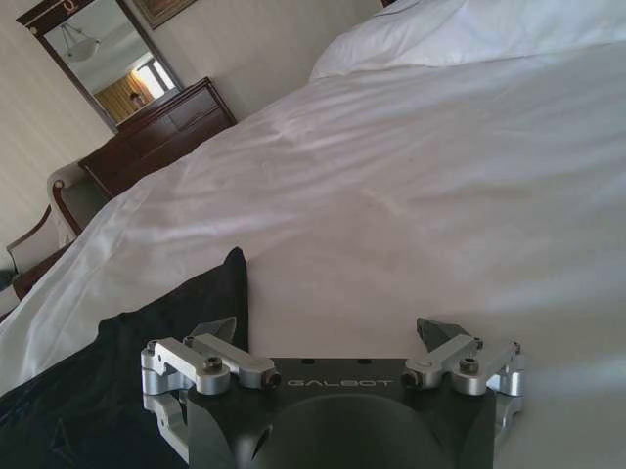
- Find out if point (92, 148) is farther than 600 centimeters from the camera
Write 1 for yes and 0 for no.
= 0
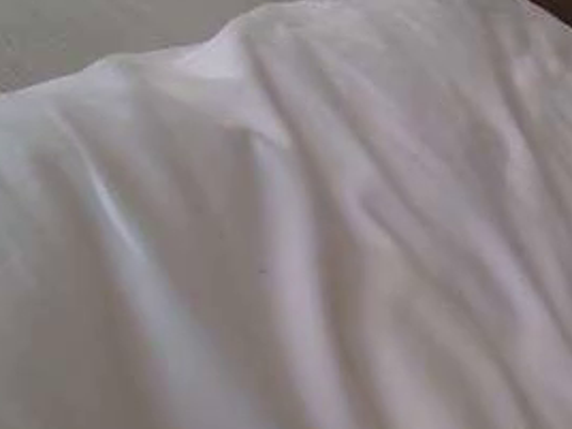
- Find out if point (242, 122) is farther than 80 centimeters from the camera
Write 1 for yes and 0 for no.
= 0
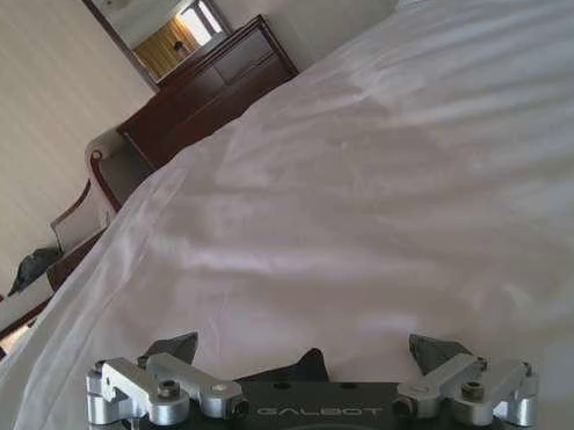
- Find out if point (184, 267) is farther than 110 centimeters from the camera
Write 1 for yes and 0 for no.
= 0
